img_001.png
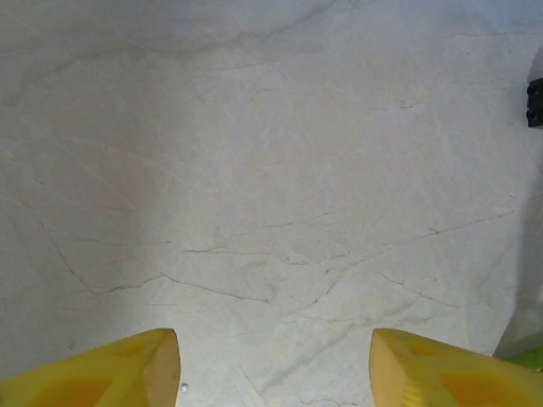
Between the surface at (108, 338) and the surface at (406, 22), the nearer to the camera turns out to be the surface at (108, 338).
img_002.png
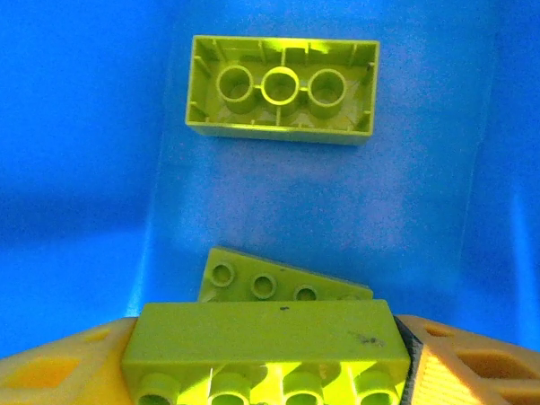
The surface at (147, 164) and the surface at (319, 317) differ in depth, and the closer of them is the surface at (319, 317).
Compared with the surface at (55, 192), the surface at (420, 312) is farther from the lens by 4.4 cm.
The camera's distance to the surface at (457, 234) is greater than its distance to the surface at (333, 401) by 5.9 cm.
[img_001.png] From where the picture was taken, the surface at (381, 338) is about 8.5 cm away.
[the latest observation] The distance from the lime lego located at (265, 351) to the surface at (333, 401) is 2.0 cm.
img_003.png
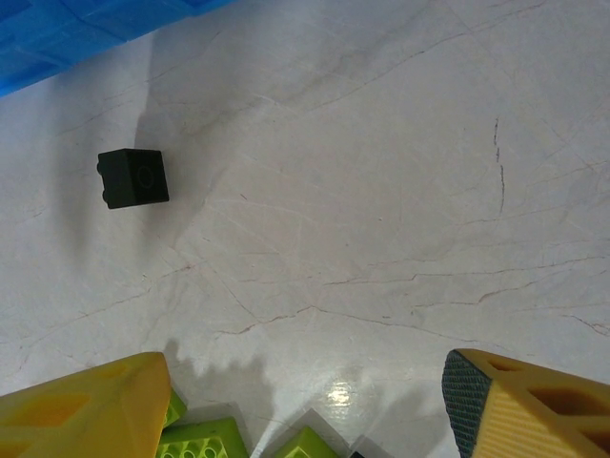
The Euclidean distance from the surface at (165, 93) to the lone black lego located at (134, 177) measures 5.7 cm.
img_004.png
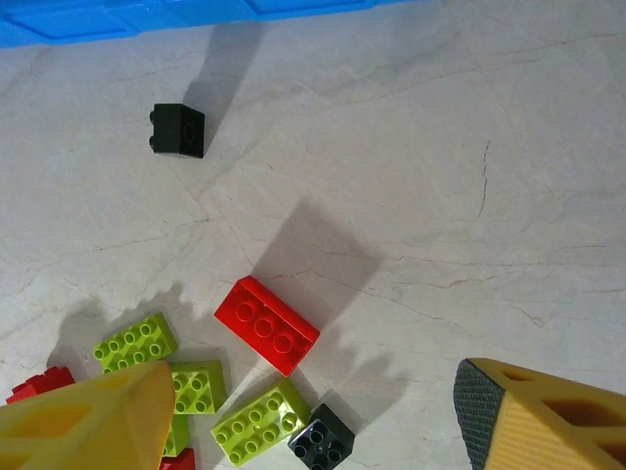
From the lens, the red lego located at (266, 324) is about 25.1 cm away.
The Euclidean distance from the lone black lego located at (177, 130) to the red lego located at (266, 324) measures 13.7 cm.
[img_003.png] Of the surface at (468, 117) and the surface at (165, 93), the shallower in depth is the surface at (468, 117).
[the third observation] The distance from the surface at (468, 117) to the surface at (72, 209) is 25.5 cm.
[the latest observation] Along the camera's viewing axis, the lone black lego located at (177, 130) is 24.3 cm out.
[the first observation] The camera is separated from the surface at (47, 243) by 20.3 cm.
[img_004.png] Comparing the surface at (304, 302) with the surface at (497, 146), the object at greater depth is the surface at (304, 302).
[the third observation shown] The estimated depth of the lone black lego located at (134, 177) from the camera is 20.7 cm.
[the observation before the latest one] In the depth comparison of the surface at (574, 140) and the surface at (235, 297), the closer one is the surface at (574, 140).
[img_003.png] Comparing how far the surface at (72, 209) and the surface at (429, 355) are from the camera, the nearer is the surface at (429, 355).
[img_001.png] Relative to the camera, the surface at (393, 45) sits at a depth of 25.1 cm.
